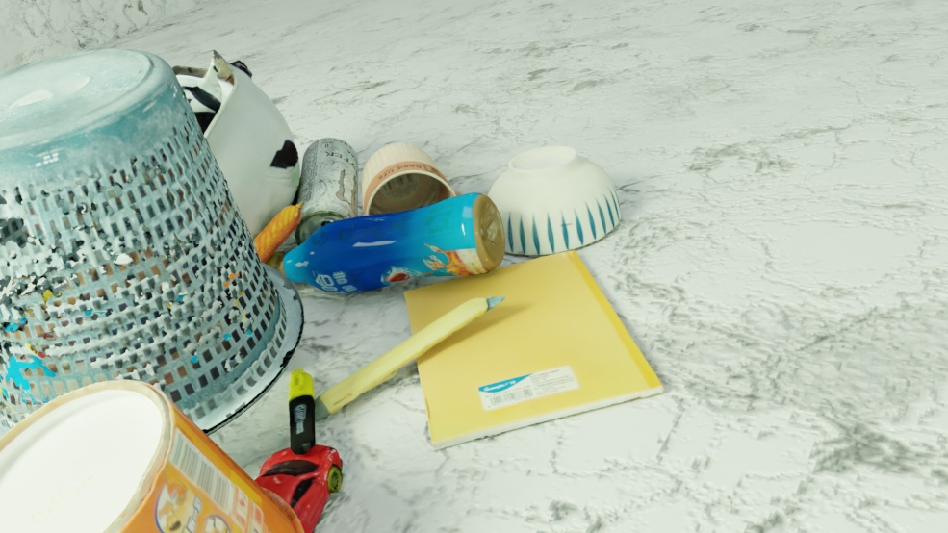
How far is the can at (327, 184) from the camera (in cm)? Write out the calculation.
Endpoints: (312, 142), (307, 238)
Real size ~ 9.3 cm
Apparent size = sqrt((312 - 307)**2 + (238 - 142)**2) = 96 px
Focal length ~ 880 px
Depth = focal length * real size / apparent size = 880 * 9.3 / 96 = 85.3 cm
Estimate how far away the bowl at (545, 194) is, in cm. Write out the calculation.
Endpoints: (487, 195), (617, 195)
Real size ~ 11.2 cm
Apparent size = 617 - 487 = 130 px
Depth = focal length * real size / apparent size = 880 * 11.2 / 130 = 75.8 cm
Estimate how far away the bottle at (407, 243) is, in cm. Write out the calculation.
Endpoints: (284, 271), (504, 227)
Real size ~ 18.8 cm
Apparent size = sqrt((504 - 284)**2 + (271 - 227)**2) = 224 px
Depth = focal length * real size / apparent size = 880 * 18.8 / 224 = 73.9 cm
